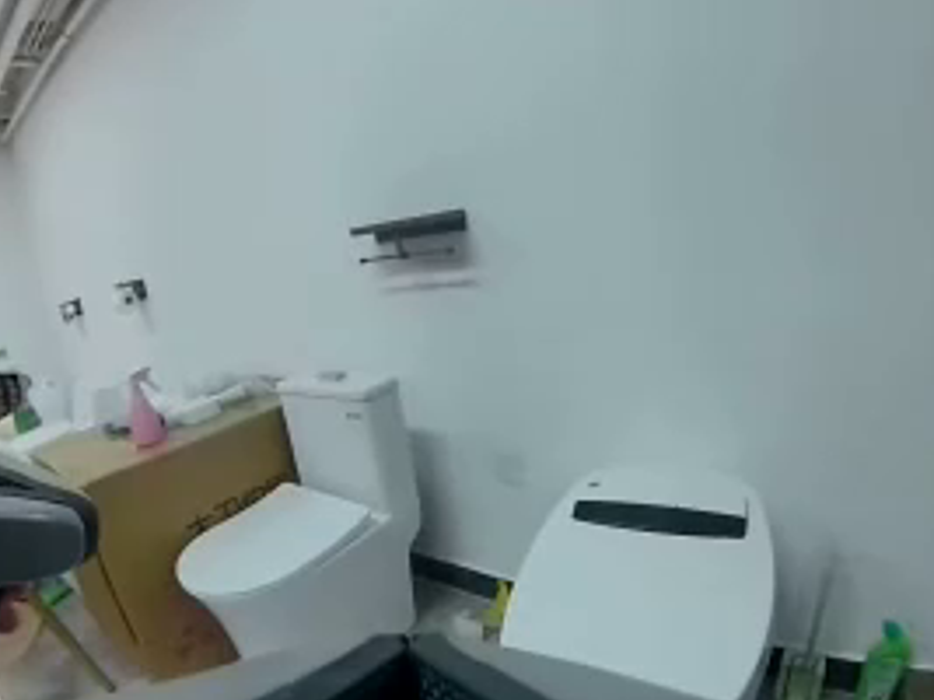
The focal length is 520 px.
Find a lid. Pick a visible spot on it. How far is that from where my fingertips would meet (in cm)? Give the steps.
Where the fingertips would meet: pixel (382, 625), depth ~ 10.7 cm
Lid: pixel (292, 530), depth ~ 130.3 cm
Forward = object depth - fingertip depth = 130.3 - 10.7 = 119.6 cm
Right of the fingertips ~ -30.8 cm
Down from the fingertips ~ 33.9 cm
Distance = sqrt(forward**2 + right**2 + down**2) = sqrt(119.6**2 + (-30.8)**2 + 33.9**2) = 128.1 cm
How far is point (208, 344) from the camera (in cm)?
226.0
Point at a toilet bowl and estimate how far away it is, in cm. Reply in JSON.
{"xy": [648, 575], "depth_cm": 81.6}
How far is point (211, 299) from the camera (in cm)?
212.5
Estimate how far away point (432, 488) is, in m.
1.608
